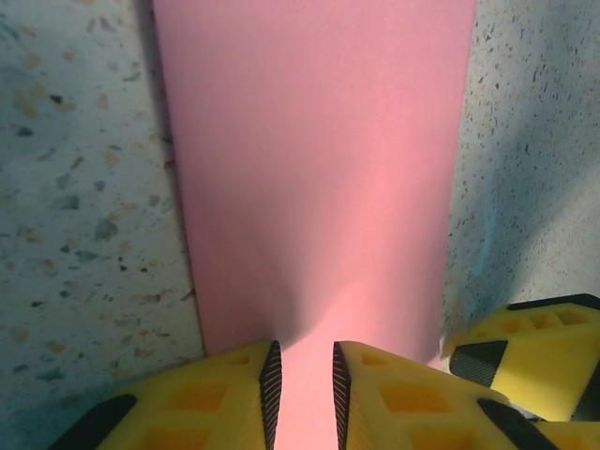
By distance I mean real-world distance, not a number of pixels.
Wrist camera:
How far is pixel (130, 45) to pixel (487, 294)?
about 188 mm

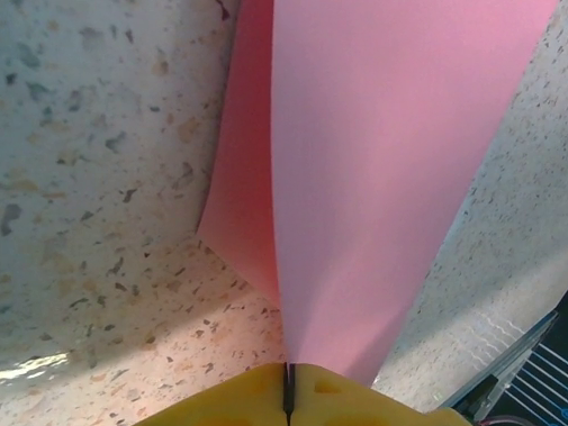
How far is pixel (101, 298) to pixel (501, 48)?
about 119 mm

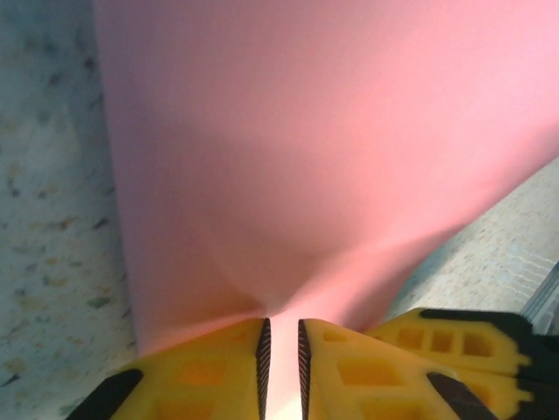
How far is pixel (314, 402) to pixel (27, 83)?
about 72 mm

